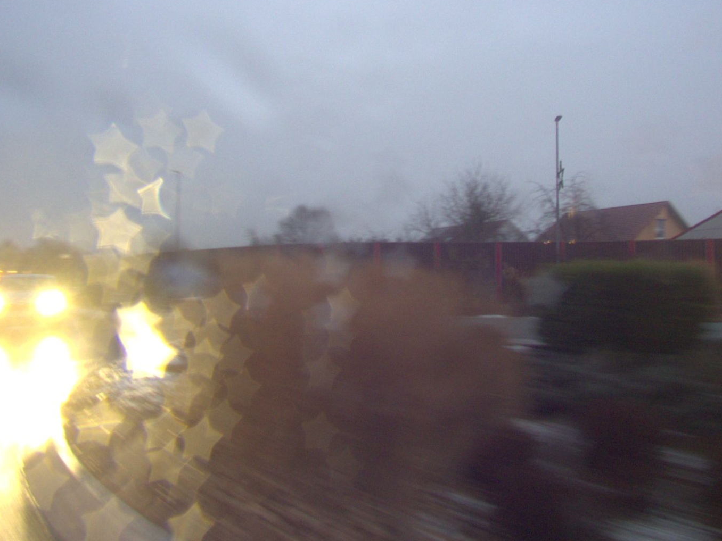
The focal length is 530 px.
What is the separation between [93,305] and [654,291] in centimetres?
2476

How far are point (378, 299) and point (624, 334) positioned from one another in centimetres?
331

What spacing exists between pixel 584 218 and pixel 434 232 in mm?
17759

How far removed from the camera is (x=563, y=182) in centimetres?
2253

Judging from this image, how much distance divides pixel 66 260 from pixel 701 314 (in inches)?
1305

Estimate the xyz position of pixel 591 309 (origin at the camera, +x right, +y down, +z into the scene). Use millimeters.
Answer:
(2406, 396, 5544)

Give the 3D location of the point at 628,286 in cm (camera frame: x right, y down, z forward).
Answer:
(272, 15, 539)

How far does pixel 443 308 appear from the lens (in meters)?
3.71

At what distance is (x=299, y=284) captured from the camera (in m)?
4.32

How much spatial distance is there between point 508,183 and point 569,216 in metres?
13.2

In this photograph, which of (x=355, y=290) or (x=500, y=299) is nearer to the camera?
(x=355, y=290)

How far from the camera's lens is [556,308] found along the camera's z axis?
5829 millimetres

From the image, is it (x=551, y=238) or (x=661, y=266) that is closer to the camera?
(x=661, y=266)

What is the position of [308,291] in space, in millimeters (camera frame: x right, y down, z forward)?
(-355, 138, 3623)

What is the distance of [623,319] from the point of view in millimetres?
5404

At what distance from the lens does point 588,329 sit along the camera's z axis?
5560 millimetres

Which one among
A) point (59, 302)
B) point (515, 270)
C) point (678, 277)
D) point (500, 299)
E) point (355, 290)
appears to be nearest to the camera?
point (355, 290)

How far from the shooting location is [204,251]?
35.3 m

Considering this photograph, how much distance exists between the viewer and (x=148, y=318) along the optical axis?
18.9 metres

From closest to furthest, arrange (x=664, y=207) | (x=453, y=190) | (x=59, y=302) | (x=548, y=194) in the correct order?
(x=59, y=302) → (x=548, y=194) → (x=453, y=190) → (x=664, y=207)

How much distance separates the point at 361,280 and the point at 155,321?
17.2 metres

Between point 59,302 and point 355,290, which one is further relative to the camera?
point 59,302

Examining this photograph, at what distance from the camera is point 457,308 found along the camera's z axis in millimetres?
3579
